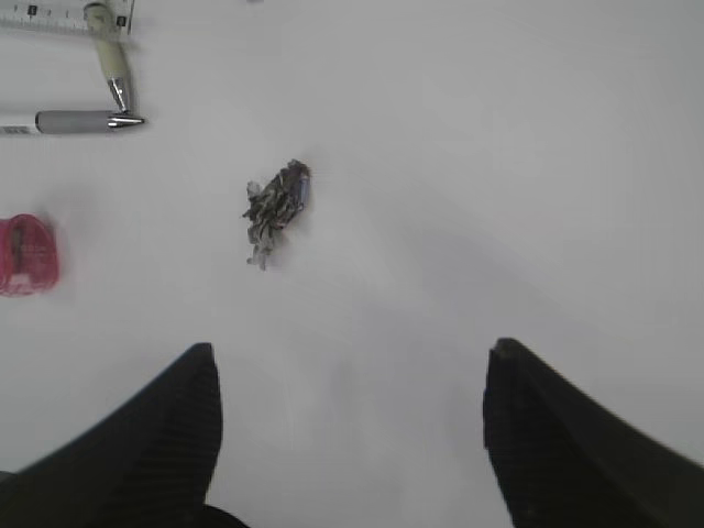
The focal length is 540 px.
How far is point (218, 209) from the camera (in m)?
0.28
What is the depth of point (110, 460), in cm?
7.5
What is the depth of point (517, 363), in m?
0.10
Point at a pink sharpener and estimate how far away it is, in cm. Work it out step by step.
Pixel: (28, 254)
Endpoints: (30, 213), (30, 294)
Size in pixels = 294 − 213 = 81 px
Actual size ≈ 4.1 cm
Depth = focal length × actual size ÷ size in pixels = 540 × 4.1 ÷ 81 = 27.3 cm
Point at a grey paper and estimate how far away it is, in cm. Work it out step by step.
Pixel: (274, 210)
Endpoints: (248, 238), (300, 162)
Size in pixels = √((300 − 248)² + (238 − 162)²) = 92 px
Actual size ≈ 4.6 cm
Depth = focal length × actual size ÷ size in pixels = 540 × 4.6 ÷ 92 = 27.0 cm
